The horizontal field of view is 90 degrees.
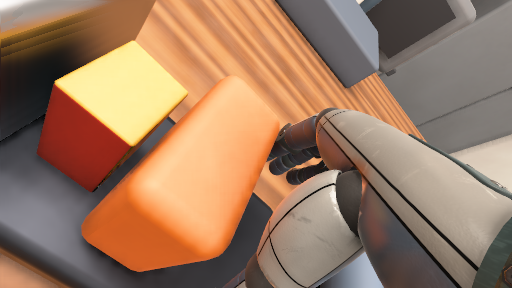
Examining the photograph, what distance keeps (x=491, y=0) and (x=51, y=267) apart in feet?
6.498

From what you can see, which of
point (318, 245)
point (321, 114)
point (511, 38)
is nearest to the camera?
point (318, 245)

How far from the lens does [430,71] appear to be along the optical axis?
1.527 meters

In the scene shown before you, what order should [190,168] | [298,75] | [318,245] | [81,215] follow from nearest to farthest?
[318,245] → [190,168] → [81,215] → [298,75]

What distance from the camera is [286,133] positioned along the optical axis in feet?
0.533

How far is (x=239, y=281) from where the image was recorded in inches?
4.05

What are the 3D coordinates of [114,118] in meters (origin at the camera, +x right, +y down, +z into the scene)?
(-0.062, -0.011, 0.113)

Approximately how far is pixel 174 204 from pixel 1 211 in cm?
11.2

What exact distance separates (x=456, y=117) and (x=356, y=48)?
4.981 feet

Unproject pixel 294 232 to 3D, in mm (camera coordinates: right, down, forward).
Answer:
(12, 29, 82)

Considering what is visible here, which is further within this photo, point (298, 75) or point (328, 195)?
point (298, 75)

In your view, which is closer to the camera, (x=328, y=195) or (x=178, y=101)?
(x=328, y=195)

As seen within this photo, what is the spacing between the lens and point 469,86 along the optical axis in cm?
150.9

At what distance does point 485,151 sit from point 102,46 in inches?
85.40

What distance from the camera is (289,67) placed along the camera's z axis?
0.487m

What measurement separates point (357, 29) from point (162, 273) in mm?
620

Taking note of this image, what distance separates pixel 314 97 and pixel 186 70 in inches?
11.16

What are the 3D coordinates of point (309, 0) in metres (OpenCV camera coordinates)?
(0.113, -0.302, 0.538)

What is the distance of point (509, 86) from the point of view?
1.444 m

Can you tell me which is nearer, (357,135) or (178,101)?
(357,135)

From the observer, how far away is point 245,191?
121 mm

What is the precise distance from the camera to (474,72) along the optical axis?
1456mm

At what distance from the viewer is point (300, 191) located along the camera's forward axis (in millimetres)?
87
